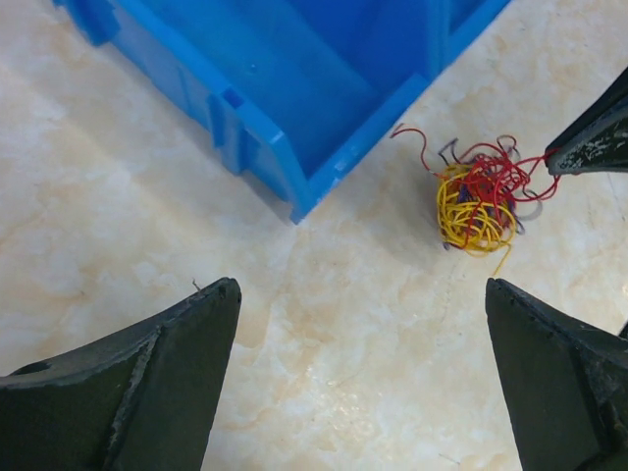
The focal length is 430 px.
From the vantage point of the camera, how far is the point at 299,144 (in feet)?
1.11

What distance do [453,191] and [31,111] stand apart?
0.998 feet

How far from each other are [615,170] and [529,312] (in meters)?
0.16

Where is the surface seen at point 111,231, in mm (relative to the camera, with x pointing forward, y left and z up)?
(308, 138, 3)

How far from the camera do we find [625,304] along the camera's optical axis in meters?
0.37

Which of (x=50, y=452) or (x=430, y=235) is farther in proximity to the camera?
(x=430, y=235)

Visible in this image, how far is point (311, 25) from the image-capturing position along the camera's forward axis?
355 millimetres

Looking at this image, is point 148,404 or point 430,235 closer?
point 148,404

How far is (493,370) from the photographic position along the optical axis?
1.105ft

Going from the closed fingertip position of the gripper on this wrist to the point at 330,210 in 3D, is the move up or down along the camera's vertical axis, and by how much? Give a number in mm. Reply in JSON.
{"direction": "up", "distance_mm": 39}

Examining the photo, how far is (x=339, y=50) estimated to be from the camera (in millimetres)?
353

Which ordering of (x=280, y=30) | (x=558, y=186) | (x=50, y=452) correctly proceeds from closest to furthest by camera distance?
(x=50, y=452) → (x=280, y=30) → (x=558, y=186)

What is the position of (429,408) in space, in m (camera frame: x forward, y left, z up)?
(0.323, -0.090, -0.136)

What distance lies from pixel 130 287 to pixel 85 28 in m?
0.18

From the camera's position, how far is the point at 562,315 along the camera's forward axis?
0.10 meters

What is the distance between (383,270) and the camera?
1.100 feet

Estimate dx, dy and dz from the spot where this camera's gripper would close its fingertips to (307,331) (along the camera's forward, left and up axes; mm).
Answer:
(169, 21, -52)

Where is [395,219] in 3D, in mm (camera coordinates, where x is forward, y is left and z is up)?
(344, -68, 13)

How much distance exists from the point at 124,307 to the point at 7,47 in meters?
0.20

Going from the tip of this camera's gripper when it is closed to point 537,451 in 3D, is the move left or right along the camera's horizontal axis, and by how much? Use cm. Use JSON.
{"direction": "right", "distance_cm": 3.9}

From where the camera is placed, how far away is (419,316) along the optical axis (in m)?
0.33

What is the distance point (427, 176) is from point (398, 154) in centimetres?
3.1

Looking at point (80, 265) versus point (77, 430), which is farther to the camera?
point (80, 265)

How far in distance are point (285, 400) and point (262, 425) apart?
0.072 feet

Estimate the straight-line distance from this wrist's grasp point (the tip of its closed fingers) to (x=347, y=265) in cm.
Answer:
18.3

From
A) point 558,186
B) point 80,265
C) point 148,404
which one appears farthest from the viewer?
point 558,186

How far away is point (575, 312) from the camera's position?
14.13 inches
